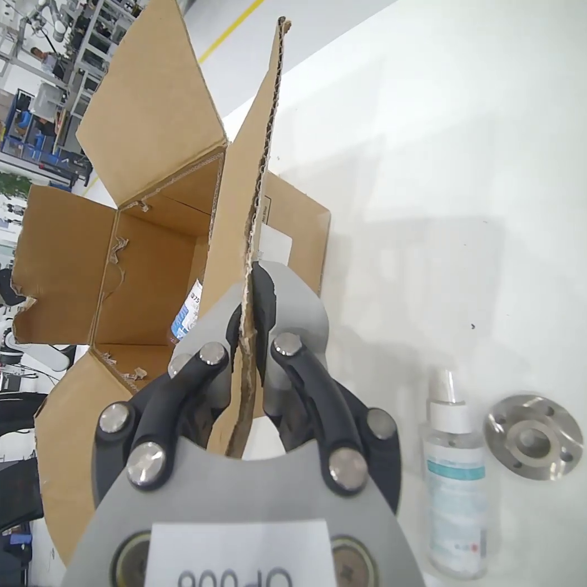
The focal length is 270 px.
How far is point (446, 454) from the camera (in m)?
0.174
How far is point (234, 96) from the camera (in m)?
1.684
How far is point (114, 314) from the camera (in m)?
0.432
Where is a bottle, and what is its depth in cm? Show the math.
Position in the image: (454, 469)
Opposite edges: (425, 475), (485, 473)
Size in pixels = √((485 - 425)² + (475 - 473)²) = 60 px
Physical size ≈ 3.9 cm
Distance from the camera = focal length × physical size / size in pixels = 270 × 3.9 / 60 = 17.6 cm
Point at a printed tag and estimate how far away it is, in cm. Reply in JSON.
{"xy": [287, 553], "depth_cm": 4.5}
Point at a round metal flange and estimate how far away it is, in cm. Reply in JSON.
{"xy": [528, 431], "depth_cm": 15.4}
